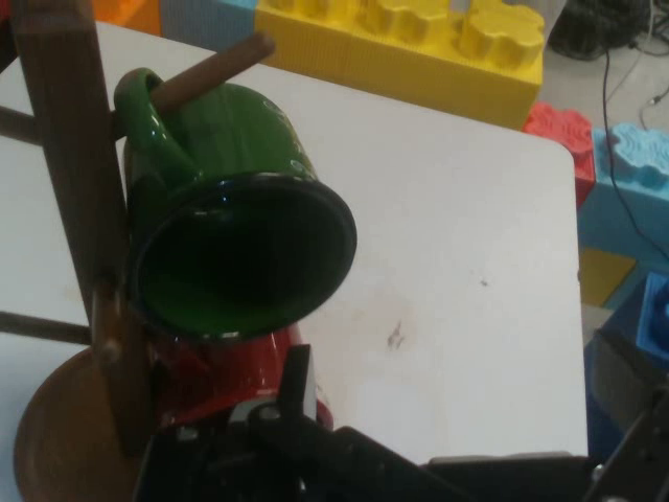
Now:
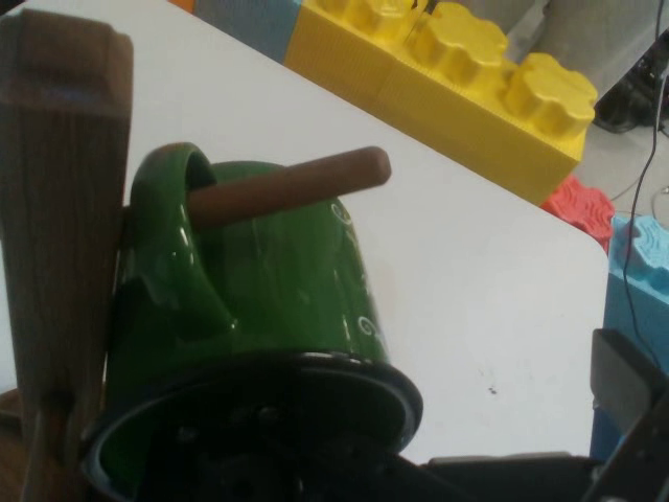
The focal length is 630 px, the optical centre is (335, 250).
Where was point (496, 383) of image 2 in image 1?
[486, 277]
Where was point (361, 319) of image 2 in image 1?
[292, 161]
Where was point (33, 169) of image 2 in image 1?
[48, 77]
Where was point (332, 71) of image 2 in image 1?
[297, 61]
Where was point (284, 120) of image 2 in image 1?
hidden
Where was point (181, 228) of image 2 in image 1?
[152, 116]
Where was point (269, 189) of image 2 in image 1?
[200, 74]
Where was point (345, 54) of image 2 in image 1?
[304, 43]
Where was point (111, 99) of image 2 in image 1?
[81, 19]
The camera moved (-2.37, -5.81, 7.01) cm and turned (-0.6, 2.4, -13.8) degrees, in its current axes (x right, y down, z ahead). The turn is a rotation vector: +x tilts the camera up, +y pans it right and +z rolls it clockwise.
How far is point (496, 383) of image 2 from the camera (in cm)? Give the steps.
Match in image 1: (486, 277)
Lens distortion: small
Without the rotation = (486, 277) rotated by (0.6, -2.4, 13.8) degrees = (449, 302)
Disparity in y = 302 - 383 = -81 px
Pixels from centre = 302 - 250 = 52 px
Depth = (focal length * move down - pixels from centre * move ahead) / disparity = (630 * (-5.81) - 52 * 7.01) / (-81) = (-3660.3 - 364.52) / (-81) = -4024.82 / (-81) = 49.7 cm
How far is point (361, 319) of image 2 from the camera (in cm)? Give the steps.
Match in image 1: (292, 161)
Lens distortion: small
Without the rotation = (292, 161) rotated by (0.6, -2.4, 13.8) degrees = (289, 143)
Disparity in y = 143 - 319 = -176 px
Pixels from centre = 143 - 250 = -107 px
Depth = (focal length * move down - pixels from centre * move ahead) / disparity = (630 * (-5.81) - (-107) * 7.01) / (-176) = (-3660.3 - (-750.07)) / (-176) = -2910.23 / (-176) = 16.5 cm
